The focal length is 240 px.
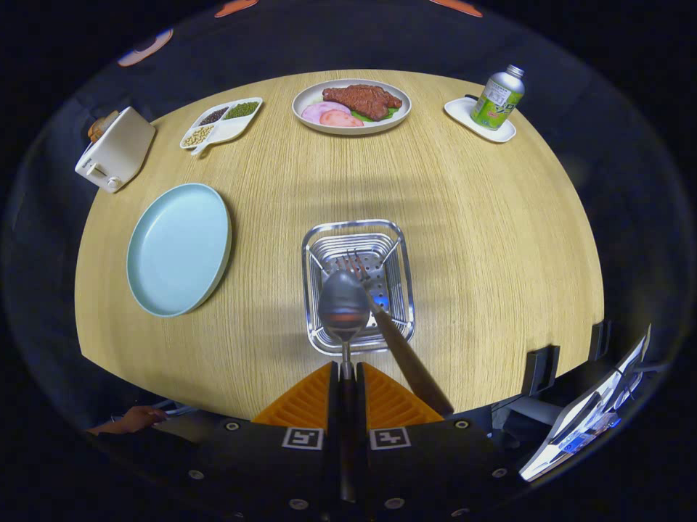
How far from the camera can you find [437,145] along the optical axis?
1.048 ft

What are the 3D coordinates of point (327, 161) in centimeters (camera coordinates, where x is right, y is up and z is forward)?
(-3.1, 16.7, 31.9)

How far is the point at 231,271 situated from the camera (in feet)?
0.925

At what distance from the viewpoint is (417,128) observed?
1.090 feet

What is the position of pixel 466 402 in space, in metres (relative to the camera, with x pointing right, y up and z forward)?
(0.152, -0.204, 0.224)

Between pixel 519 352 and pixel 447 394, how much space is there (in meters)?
0.118

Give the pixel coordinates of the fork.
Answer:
(385, 319)

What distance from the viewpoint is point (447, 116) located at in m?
0.342

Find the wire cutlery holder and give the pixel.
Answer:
(358, 286)

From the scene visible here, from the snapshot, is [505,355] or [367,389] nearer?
[367,389]

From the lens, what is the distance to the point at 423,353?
9.65 inches

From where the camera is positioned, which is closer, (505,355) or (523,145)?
(505,355)

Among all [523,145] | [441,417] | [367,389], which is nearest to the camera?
[441,417]

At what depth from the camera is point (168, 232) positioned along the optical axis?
291 millimetres

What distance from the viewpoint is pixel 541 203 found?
28.6cm

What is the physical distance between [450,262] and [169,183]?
0.496 metres

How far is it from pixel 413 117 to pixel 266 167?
0.274m

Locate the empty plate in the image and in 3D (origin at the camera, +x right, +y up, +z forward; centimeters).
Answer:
(178, 249), at (-24.8, 2.3, 28.5)

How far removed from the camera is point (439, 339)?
0.814 ft

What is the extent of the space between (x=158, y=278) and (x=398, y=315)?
0.345m
